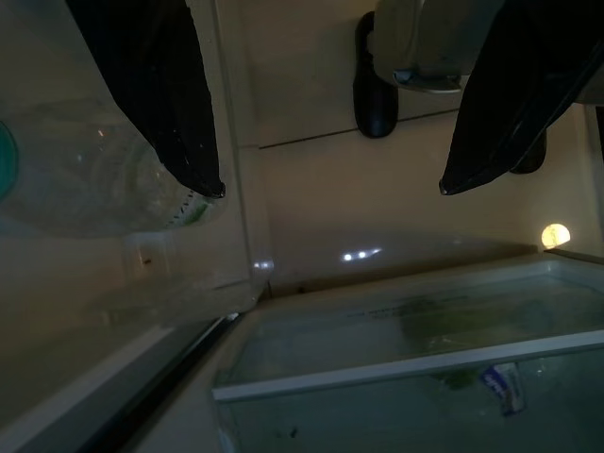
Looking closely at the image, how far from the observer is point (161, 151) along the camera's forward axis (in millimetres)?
86

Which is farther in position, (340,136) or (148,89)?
(340,136)

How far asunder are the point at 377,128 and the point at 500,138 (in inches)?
22.90

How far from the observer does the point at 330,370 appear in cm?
30.7

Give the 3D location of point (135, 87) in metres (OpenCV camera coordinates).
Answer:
(-0.032, -0.028, 0.072)

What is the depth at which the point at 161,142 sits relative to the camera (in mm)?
83

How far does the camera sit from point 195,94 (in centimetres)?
8.9

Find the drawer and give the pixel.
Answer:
(407, 373)

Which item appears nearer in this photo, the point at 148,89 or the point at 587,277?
the point at 148,89

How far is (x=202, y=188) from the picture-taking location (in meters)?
0.100

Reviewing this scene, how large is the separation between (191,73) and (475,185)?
0.079m

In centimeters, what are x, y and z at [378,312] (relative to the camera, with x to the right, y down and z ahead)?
(9.9, 10.3, 48.2)

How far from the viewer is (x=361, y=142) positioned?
66.2 cm

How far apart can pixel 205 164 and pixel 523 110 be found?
7.4 centimetres

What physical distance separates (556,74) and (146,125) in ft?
0.266

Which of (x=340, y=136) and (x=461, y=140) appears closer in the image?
(x=461, y=140)

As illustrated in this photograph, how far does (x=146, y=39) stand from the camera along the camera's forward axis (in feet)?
0.221

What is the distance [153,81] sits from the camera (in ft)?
0.232
